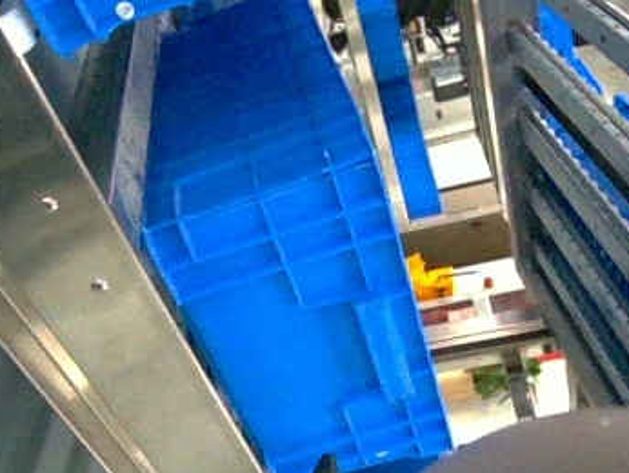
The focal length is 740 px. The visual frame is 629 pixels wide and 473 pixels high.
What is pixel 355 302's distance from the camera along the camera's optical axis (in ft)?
1.687

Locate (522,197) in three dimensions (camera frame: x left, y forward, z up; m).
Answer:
(-0.413, 1.470, 0.075)

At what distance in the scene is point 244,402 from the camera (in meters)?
0.576

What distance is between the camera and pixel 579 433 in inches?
3.15

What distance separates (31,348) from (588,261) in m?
1.026

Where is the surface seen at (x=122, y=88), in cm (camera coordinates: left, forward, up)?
(12.9, 50.9, 9.9)

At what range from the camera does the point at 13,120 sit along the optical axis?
1.180 ft

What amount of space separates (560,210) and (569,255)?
0.095m

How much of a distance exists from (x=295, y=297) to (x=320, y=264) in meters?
0.033

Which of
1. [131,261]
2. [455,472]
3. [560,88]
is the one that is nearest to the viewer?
[455,472]

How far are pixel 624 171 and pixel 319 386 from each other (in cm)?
62.0

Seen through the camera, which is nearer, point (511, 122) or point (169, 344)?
point (169, 344)

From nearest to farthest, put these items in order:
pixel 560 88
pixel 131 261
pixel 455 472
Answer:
pixel 455 472 → pixel 131 261 → pixel 560 88

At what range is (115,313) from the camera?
43.7 cm

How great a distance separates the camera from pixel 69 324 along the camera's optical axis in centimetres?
43.9

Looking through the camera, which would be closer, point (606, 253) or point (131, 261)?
point (131, 261)

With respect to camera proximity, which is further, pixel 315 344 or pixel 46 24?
pixel 315 344

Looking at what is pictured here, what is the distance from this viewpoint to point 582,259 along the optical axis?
1.259m

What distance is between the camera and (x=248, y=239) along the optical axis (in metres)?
0.491

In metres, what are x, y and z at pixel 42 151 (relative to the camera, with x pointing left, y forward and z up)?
(0.134, 0.370, 0.041)

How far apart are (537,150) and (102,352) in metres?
1.046

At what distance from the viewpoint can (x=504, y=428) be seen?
0.086 meters

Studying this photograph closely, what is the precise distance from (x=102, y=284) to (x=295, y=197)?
137 millimetres
